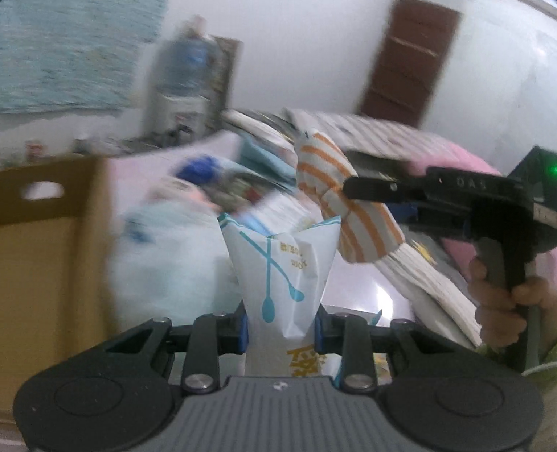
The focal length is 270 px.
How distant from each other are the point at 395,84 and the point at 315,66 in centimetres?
97.4

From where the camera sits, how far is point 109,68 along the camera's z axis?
4.172 ft

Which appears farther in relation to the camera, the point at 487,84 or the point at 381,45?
the point at 381,45

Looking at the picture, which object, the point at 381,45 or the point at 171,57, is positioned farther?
the point at 381,45

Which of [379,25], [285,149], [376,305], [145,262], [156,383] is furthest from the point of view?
[379,25]

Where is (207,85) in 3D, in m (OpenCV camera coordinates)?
(-0.481, -0.965, 1.635)

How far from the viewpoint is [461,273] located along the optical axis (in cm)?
48.6

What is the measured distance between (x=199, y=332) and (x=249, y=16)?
219.7 cm

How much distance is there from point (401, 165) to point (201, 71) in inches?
54.56

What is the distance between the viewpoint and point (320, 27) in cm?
193.9

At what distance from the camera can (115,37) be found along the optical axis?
1.162 metres

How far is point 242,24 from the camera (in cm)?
158.9

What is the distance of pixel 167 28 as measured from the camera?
4.387 feet

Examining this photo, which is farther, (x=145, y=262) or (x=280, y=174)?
(x=280, y=174)

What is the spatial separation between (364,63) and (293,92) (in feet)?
3.411

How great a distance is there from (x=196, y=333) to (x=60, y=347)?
28.8 centimetres

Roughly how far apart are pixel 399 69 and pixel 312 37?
108.7cm

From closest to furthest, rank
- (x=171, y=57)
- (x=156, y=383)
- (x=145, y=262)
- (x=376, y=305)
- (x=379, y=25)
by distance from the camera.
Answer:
1. (x=156, y=383)
2. (x=145, y=262)
3. (x=376, y=305)
4. (x=171, y=57)
5. (x=379, y=25)

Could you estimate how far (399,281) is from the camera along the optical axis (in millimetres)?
458

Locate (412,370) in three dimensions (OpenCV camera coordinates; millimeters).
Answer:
(36, 38, 59)

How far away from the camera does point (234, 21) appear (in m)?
1.544

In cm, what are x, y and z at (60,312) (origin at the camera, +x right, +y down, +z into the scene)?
(-28.0, 10.6, 25.0)

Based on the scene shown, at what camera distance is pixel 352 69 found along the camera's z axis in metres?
2.466
